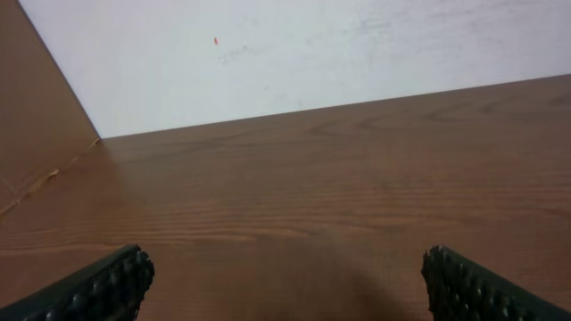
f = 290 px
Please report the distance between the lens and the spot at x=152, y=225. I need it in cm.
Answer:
Maybe 38.3cm.
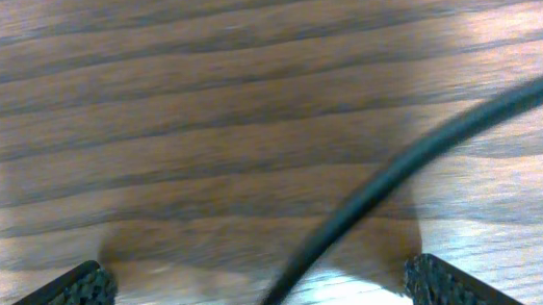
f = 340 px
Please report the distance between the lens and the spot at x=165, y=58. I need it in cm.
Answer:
Maybe 8.6cm.
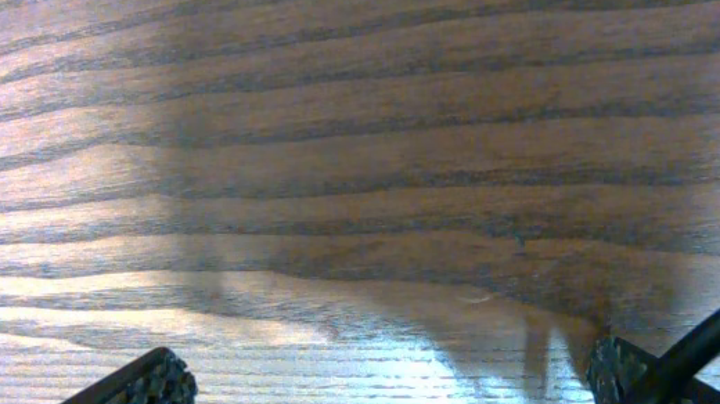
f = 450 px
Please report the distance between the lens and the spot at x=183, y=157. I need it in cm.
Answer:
Maybe 11.1cm.
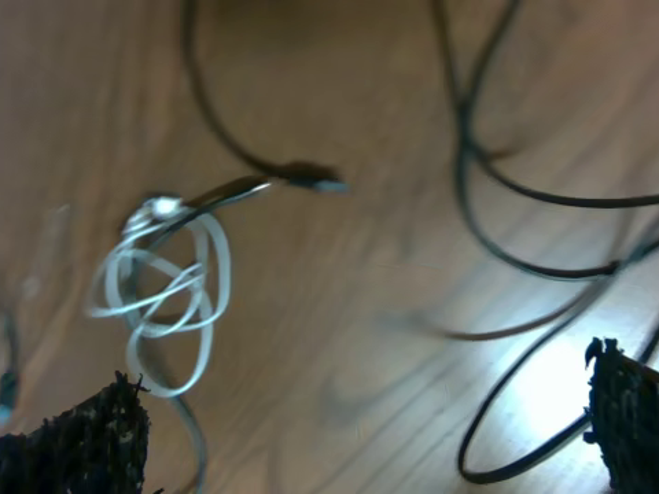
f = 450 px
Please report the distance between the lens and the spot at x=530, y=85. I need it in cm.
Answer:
Maybe 25.0cm.
